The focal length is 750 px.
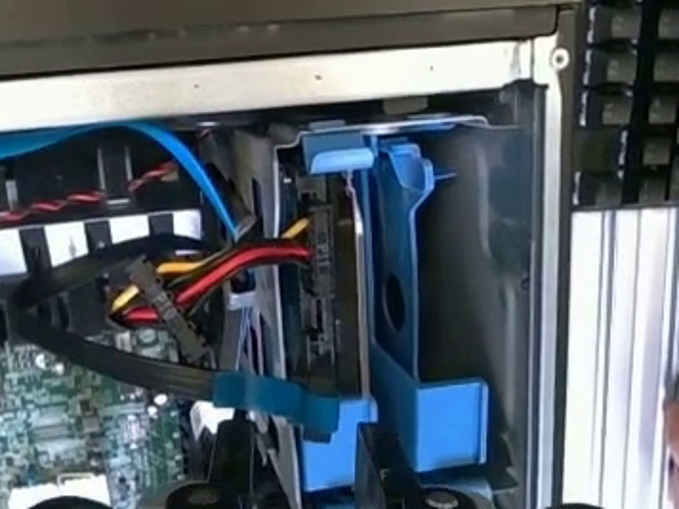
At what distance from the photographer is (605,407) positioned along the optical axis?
17.14 inches

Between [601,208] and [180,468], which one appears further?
[601,208]

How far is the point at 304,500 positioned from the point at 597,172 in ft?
0.750

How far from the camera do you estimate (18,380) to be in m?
0.315

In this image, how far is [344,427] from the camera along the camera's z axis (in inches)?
8.29

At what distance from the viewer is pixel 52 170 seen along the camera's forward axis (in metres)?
0.220

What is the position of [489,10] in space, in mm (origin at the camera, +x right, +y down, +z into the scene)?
(35, -57, 180)

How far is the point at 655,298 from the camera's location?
427 millimetres

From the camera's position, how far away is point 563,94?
0.627 ft

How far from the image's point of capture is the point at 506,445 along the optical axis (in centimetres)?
23.3

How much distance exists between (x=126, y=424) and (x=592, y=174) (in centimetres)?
24.5

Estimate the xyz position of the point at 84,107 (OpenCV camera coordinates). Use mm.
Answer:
(-56, -32, 159)

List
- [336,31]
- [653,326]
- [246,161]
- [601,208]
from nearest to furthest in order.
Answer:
1. [336,31]
2. [246,161]
3. [601,208]
4. [653,326]

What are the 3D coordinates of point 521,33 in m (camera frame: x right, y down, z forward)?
(0.043, -0.053, 0.184)

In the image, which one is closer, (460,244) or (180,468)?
(460,244)

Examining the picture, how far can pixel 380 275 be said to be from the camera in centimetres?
26.0

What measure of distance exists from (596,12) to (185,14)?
243 mm

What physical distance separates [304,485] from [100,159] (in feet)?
0.372

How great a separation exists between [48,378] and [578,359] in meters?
0.276

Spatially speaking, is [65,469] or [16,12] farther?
[65,469]

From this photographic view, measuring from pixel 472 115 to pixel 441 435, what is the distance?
91 millimetres

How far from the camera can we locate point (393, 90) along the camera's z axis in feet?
0.585

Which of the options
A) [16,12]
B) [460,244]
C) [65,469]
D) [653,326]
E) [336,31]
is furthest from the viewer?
[653,326]
